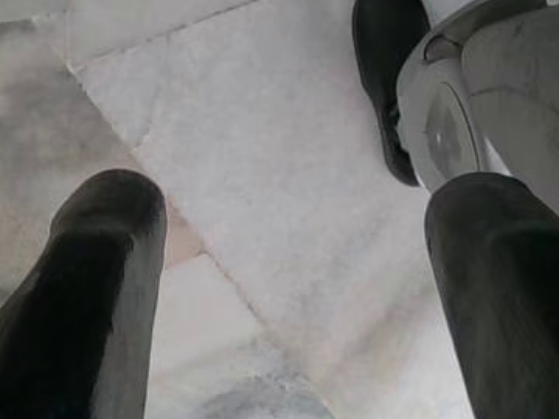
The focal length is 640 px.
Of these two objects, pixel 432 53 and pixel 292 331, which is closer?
pixel 432 53

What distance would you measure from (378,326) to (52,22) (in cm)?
44.8

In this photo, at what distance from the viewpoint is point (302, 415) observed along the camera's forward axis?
71.8cm

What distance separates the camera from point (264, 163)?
24.71 inches

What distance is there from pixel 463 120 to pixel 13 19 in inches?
19.61

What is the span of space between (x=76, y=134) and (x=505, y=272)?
23.74 inches

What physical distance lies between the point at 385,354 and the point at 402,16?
1.144 feet

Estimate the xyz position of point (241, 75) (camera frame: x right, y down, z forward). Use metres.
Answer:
(-0.036, -0.129, 0.601)

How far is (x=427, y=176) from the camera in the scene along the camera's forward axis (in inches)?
12.64

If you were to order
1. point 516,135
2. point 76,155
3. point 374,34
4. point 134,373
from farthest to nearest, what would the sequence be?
1. point 76,155
2. point 374,34
3. point 516,135
4. point 134,373

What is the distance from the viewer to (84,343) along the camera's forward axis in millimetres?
64

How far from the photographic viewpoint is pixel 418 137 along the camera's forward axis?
0.324m

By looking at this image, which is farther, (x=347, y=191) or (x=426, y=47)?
(x=347, y=191)

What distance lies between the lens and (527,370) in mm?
72

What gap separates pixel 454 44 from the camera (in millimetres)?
280

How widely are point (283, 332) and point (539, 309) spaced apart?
2.053 ft

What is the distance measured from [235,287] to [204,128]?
0.564 ft

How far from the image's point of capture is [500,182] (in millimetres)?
100

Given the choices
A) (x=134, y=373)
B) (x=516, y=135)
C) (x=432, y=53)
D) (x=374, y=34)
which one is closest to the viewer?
(x=134, y=373)

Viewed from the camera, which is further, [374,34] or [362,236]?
[362,236]

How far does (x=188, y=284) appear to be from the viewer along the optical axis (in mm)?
673

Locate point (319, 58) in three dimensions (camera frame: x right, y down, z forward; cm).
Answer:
(3.7, -14.3, 59.3)

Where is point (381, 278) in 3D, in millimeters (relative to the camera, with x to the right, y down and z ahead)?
(103, 70, 658)
